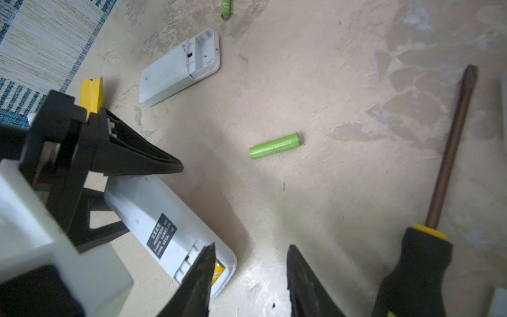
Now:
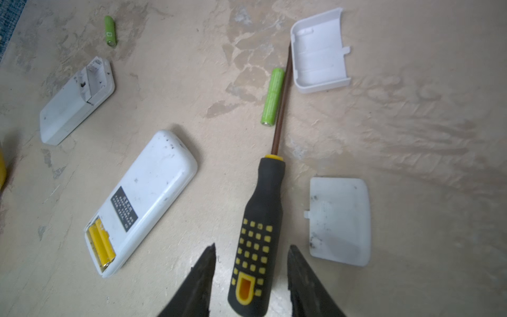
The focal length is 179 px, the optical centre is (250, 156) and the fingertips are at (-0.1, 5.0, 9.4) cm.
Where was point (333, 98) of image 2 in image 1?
out of view
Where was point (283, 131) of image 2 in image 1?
[452, 198]
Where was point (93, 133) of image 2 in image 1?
[187, 107]
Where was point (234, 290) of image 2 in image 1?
out of view
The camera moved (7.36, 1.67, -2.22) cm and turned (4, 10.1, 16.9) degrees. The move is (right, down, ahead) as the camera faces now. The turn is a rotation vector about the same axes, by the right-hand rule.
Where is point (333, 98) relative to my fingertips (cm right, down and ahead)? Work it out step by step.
Same point in image 1: out of view, so can't triangulate
Depth by eye ≈ 13.3 cm
Right of the camera ≈ 6.1 cm
Down from the camera ≈ -4.0 cm
From the fingertips = (right, down, depth) − fingertips = (6.1, -4.0, 13.3) − (-0.1, 5.0, 9.4) = (6.2, -9.0, 3.9) cm
Between the fingers? no
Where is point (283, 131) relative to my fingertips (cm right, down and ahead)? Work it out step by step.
Same point in image 1: (452, 198)
Lens distortion: small
Without the rotation = (452, 198) rotated by (-4, -10.1, -16.9) degrees = (397, 156)
Shift in x = 397 − 283 = 114 px
Pixels from centre = 397 − 250 = 147 px
Depth = (focal length × move right − pixels from centre × move ahead) / shift = (179 × 7.36 − 147 × (-2.22)) / 114 = (1317.44 − (-326.34)) / 114 = 1643.78 / 114 = 14.4 cm
Right of the camera ≈ 2.7 cm
Down from the camera ≈ -1.8 cm
From the fingertips = (right, down, depth) − fingertips = (2.7, -1.8, 14.4) − (-0.1, 5.0, 9.4) = (2.8, -6.8, 5.0) cm
Between the fingers? no
